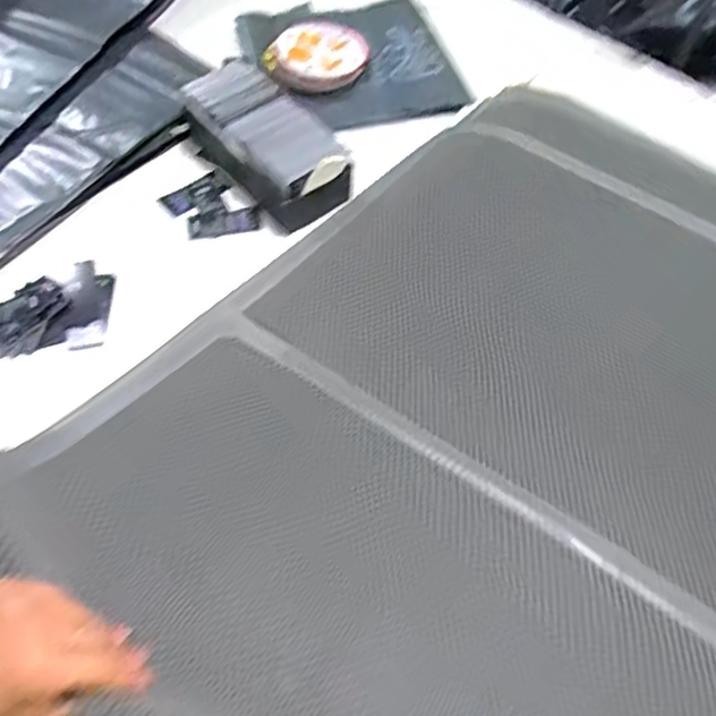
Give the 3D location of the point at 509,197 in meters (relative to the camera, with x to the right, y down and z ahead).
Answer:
(0.165, -0.175, 0.760)

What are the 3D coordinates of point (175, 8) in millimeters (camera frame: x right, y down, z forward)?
(-282, -540, 1073)

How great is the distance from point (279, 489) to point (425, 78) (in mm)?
649

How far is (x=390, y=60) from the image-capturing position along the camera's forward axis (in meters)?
0.99

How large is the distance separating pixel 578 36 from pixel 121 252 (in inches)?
31.28

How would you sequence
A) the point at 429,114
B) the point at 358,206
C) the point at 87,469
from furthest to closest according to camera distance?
the point at 429,114
the point at 358,206
the point at 87,469

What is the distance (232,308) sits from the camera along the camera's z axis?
0.71 metres

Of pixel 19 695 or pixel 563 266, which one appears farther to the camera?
pixel 563 266

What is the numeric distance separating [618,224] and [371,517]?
397mm

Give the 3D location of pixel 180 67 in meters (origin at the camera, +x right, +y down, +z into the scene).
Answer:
(-0.255, -0.417, 0.998)

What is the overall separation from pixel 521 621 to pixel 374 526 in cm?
16.6

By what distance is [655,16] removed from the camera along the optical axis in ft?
4.18

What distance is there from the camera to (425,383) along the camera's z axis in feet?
2.48

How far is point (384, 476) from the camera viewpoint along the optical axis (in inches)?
25.90

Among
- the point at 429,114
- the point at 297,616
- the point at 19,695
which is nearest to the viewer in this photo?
the point at 19,695

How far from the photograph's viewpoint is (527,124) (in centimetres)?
96.6

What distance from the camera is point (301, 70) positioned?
0.97 meters

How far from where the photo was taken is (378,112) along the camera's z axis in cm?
97.7

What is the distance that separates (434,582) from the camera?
0.67 meters

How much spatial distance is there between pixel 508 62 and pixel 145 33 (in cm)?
54.2

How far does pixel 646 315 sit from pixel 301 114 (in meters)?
0.47

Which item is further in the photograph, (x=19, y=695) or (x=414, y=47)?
(x=414, y=47)

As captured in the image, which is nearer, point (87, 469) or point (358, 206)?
point (87, 469)
